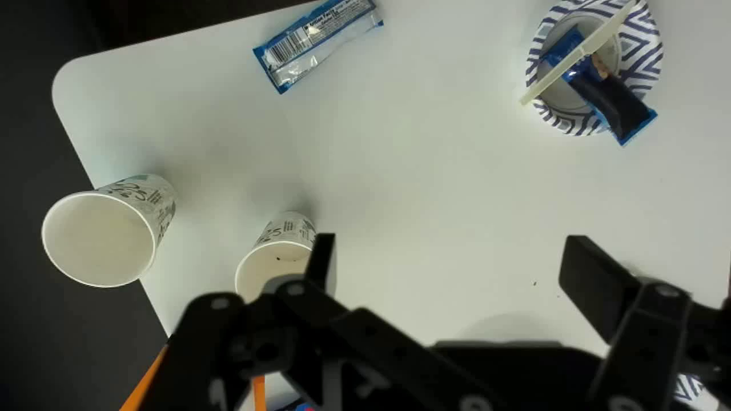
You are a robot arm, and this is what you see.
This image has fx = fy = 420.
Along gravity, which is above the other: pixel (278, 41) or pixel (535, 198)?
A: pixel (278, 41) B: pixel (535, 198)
A: pixel (278, 41)
